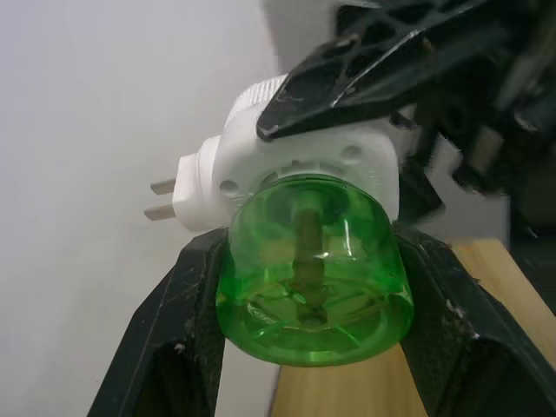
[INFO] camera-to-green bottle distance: 0.071 m
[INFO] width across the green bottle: 0.040 m
